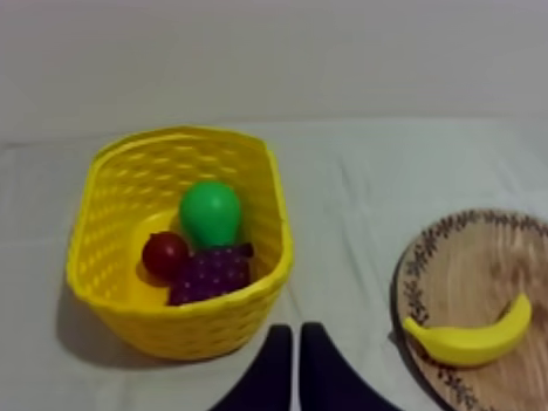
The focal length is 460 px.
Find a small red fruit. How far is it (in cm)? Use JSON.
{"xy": [166, 251], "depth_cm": 43.0}
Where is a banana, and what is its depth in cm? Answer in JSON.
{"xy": [461, 348], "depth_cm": 36.9}
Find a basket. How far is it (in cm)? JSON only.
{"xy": [148, 166], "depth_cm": 47.6}
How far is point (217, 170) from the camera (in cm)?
49.3
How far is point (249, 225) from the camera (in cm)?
46.6
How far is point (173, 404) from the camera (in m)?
0.367
